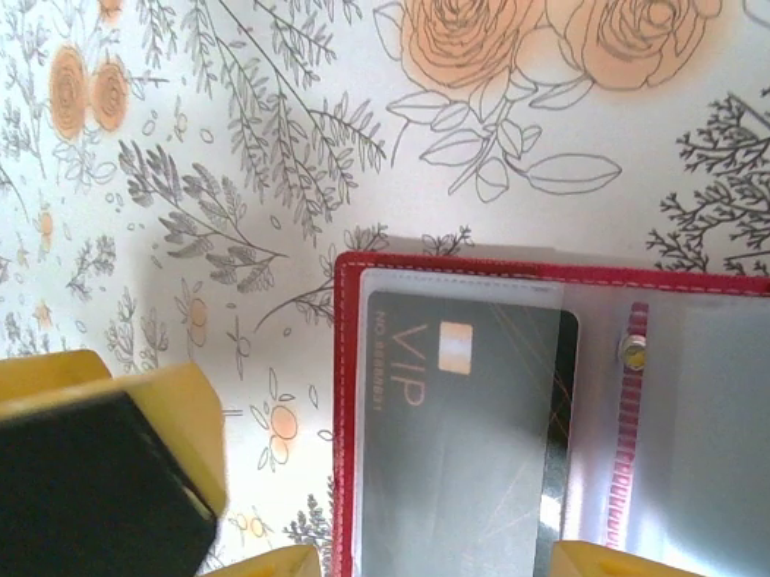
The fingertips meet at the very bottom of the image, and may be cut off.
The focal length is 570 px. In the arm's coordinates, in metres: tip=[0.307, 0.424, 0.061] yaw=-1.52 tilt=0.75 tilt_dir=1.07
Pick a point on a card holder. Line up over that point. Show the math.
Card holder: at (703, 462)
Going straight down, the gripper lands at: (556, 497)
Offset right in the picture ≈ 0.031 m
Offset up in the picture ≈ 0.012 m
Picture right, in the arm's axes = (cos(yaw), sin(yaw)) = (cos(-1.52), sin(-1.52)) = (0.051, -0.999)
Picture up, in the arm's axes = (-sin(yaw), cos(yaw)) = (0.999, 0.051)
Move = offset right · picture right + offset up · picture up = 0.031 · (0.051, -0.999) + 0.012 · (0.999, 0.051) = (0.014, -0.030) m
Target = tip + move = (0.307, 0.424) + (0.014, -0.030) = (0.321, 0.394) m
Distance to move = √(0.014² + (-0.030)²) = 0.033 m
Lined up to begin with (within 0.02 m)? 0.033 ≥ 0.02, so no
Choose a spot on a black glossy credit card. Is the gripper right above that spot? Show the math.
Black glossy credit card: at (469, 388)
Going straight down, the gripper lands at: (556, 497)
Offset right in the picture ≈ -0.022 m
Offset up in the picture ≈ 0.023 m
Picture right, in the arm's axes = (cos(yaw), sin(yaw)) = (cos(-1.52), sin(-1.52)) = (0.051, -0.999)
Picture up, in the arm's axes = (-sin(yaw), cos(yaw)) = (0.999, 0.051)
Move = offset right · picture right + offset up · picture up = -0.022 · (0.051, -0.999) + 0.023 · (0.999, 0.051) = (0.022, 0.023) m
Target = tip + move = (0.307, 0.424) + (0.022, 0.023) = (0.329, 0.447) m
Distance to move = √(0.022² + 0.023²) = 0.032 m
Lined up (within 0.02 m)? 0.032 ≥ 0.02, so no
